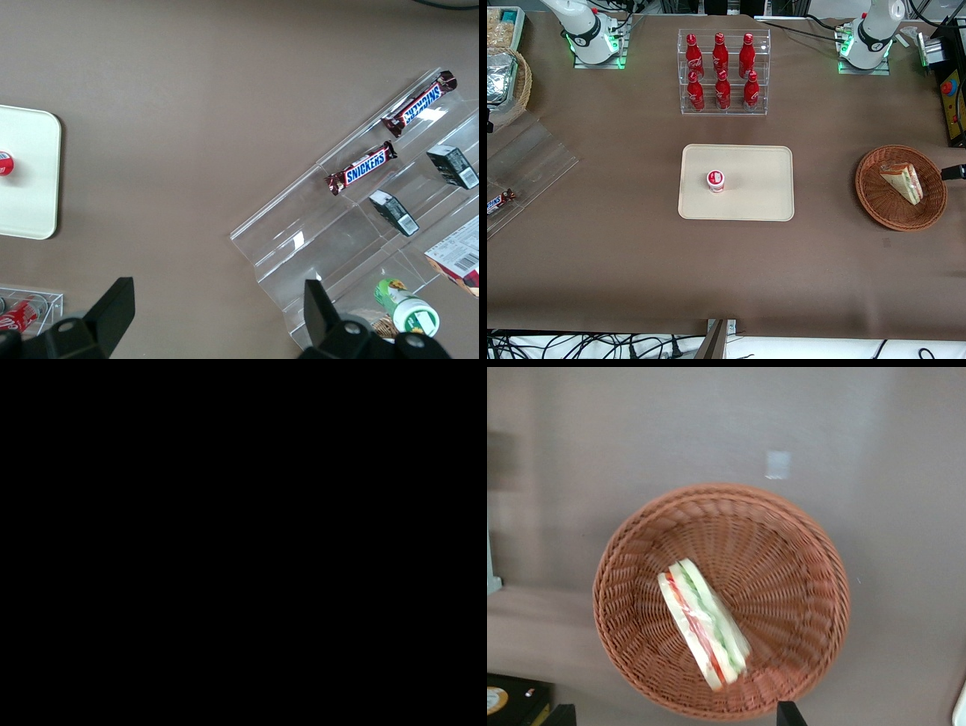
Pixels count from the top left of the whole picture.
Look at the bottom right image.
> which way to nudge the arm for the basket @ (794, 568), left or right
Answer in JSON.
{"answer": "right"}
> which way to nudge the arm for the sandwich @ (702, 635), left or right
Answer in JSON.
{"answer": "right"}
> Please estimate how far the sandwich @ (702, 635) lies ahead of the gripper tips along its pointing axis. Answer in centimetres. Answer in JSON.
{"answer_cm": 19.1}
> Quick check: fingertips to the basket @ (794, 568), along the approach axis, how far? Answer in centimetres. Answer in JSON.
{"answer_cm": 26.1}
